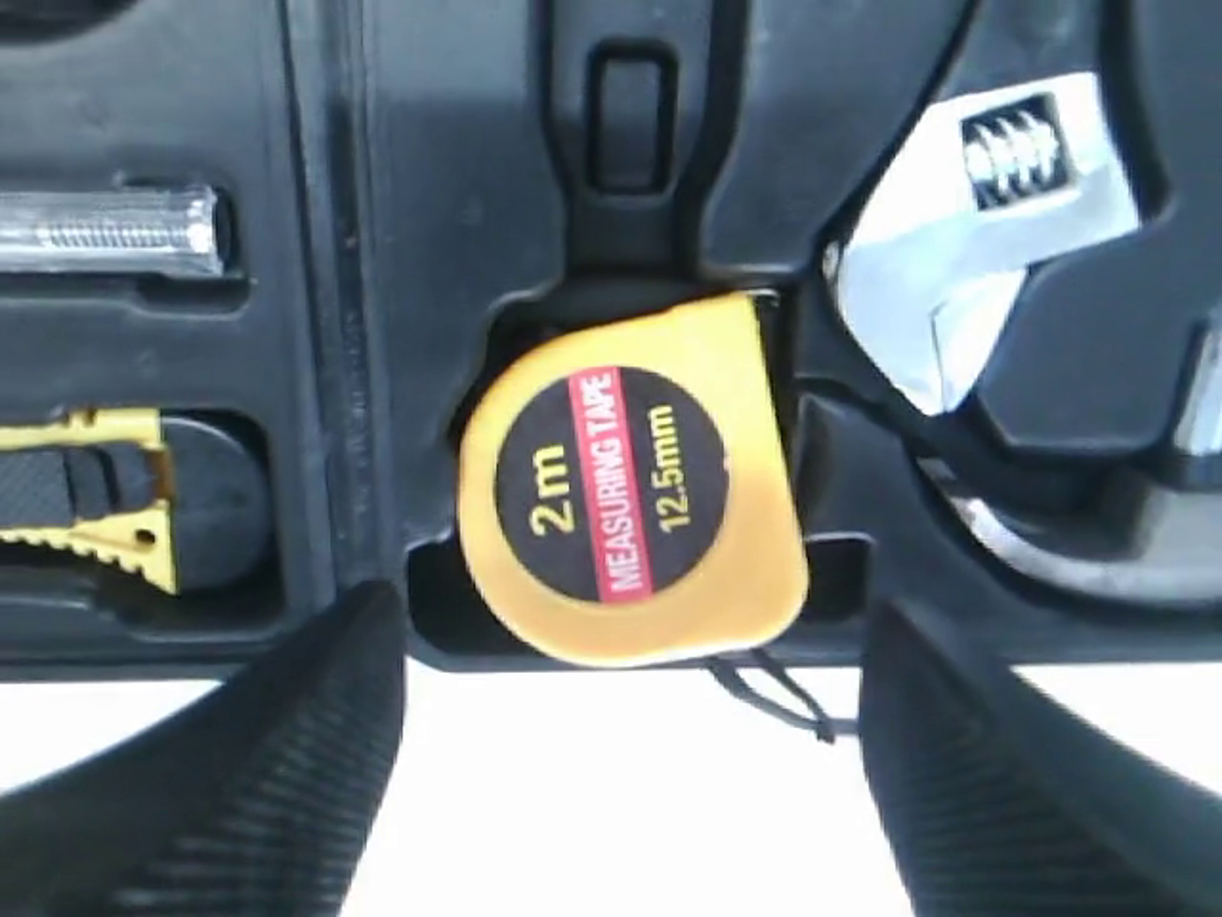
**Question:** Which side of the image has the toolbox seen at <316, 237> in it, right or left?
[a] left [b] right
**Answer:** [a]

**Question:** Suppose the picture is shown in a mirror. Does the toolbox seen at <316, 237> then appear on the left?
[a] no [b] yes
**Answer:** [a]

